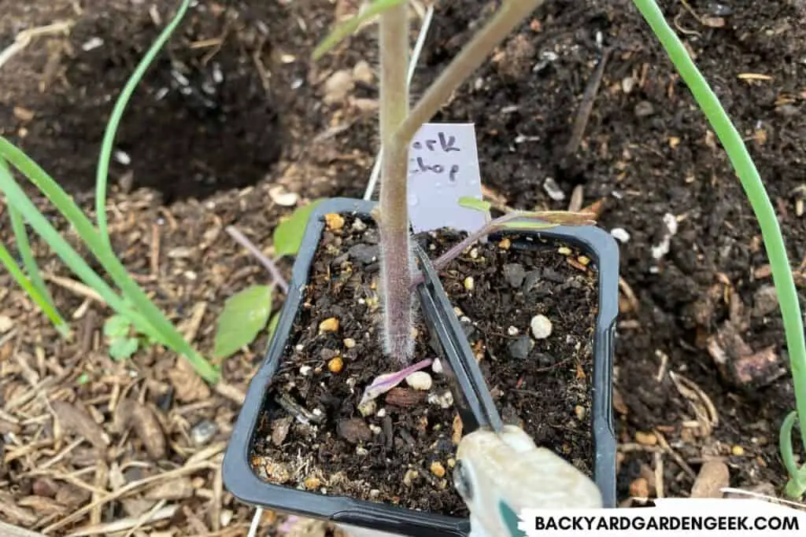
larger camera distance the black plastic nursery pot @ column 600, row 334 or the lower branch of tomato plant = black plastic nursery pot
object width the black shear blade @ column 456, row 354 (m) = 0.007
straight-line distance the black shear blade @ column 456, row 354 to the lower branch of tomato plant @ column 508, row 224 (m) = 0.031
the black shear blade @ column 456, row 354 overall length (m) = 0.043
